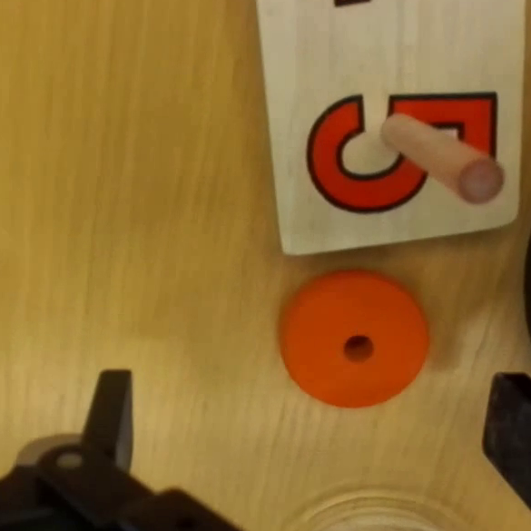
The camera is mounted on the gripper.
How much is the width of the round orange block at (354,332)?
(A) 5.5 cm
(B) 8.5 cm
(C) 13.1 cm
(D) 3.6 cm

(D)

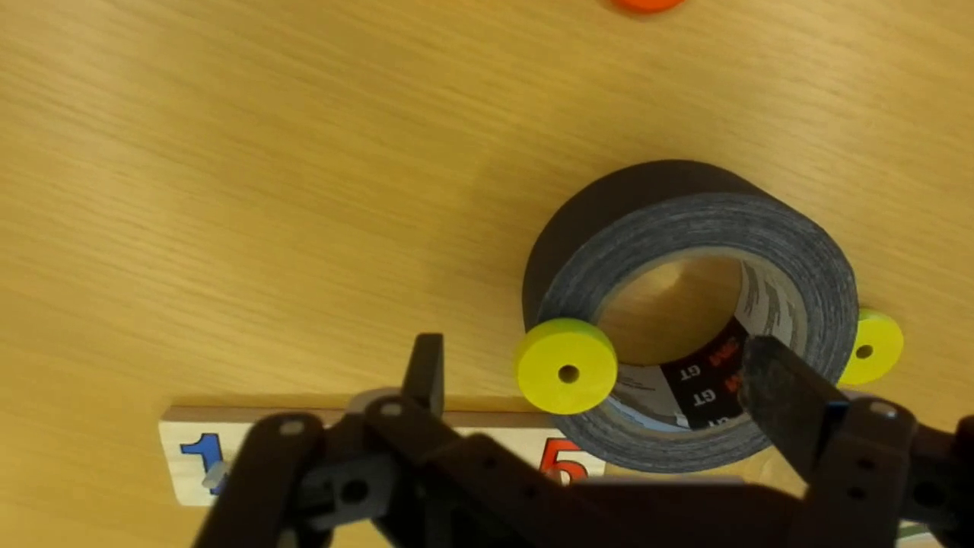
How much is the width of the yellow disc at (566,366)?
(A) 1.7 cm
(B) 3.6 cm
(C) 7.4 cm

(B)

